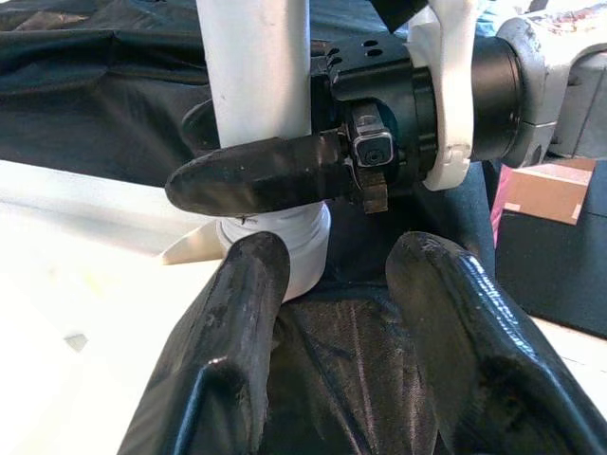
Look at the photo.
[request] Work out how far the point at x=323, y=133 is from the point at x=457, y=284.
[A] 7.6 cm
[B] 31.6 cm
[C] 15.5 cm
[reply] A
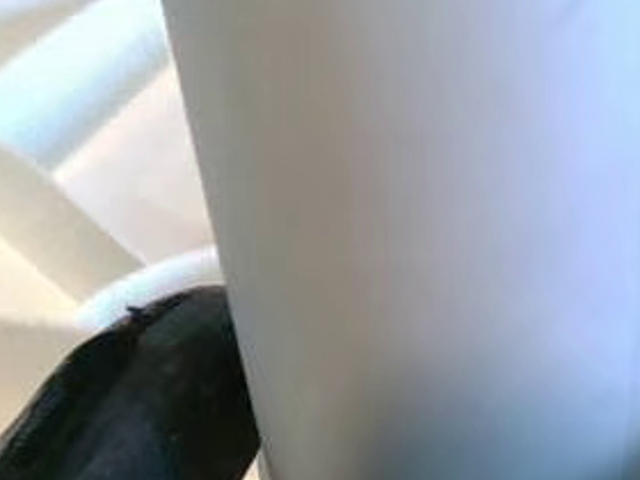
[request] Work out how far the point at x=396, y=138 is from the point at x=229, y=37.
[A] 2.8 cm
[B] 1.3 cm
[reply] B
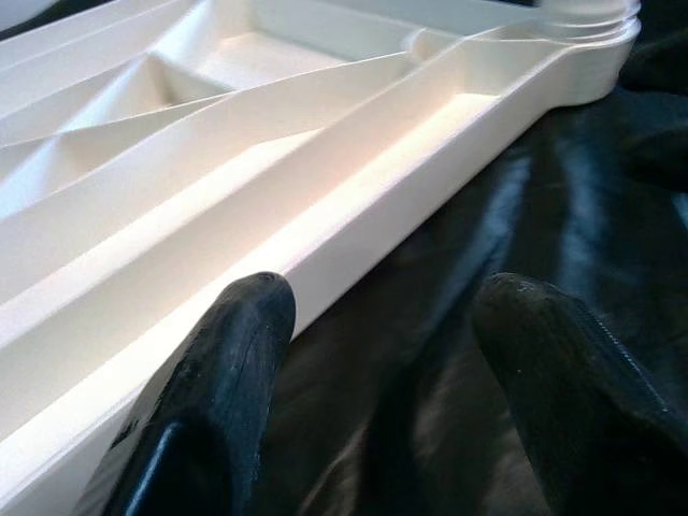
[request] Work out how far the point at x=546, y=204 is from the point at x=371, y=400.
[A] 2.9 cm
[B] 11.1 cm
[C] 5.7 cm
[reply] B
